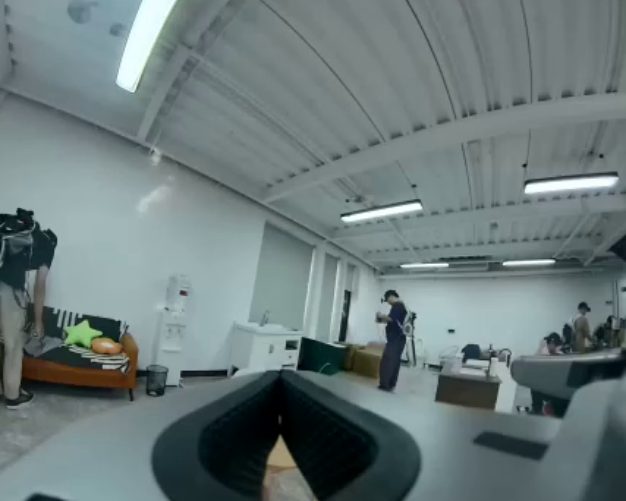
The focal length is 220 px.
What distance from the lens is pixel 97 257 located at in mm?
1641

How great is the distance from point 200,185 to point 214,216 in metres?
0.468

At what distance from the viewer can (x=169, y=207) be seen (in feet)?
7.659

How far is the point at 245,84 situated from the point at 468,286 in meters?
5.954

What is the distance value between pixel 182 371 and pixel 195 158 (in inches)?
108.10

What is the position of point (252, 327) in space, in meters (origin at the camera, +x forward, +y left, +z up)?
(2.795, 0.798, -1.046)

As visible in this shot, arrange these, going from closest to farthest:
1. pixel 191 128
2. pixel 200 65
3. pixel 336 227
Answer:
pixel 200 65 < pixel 191 128 < pixel 336 227

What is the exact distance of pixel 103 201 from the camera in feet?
5.640

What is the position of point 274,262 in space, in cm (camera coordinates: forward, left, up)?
(380.7, 66.3, -21.7)

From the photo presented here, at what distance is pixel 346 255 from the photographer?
5.512 meters

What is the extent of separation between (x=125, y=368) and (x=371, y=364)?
414.4 cm

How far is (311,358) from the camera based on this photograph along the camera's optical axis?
3.558 m

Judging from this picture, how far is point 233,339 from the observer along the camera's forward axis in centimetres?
281.7

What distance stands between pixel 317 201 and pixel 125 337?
10.711 feet

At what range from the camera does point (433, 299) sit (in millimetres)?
5337

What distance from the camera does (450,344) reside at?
4.801m

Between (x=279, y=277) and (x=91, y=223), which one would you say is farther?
(x=279, y=277)

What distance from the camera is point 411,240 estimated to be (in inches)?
191.73

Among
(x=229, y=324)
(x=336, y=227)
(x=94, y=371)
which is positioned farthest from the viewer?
(x=336, y=227)

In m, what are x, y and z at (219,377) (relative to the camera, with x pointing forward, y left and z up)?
(2.577, 1.255, -1.758)

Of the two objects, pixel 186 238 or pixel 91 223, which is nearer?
pixel 91 223

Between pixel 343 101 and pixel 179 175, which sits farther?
pixel 179 175

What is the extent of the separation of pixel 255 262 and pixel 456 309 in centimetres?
488.3
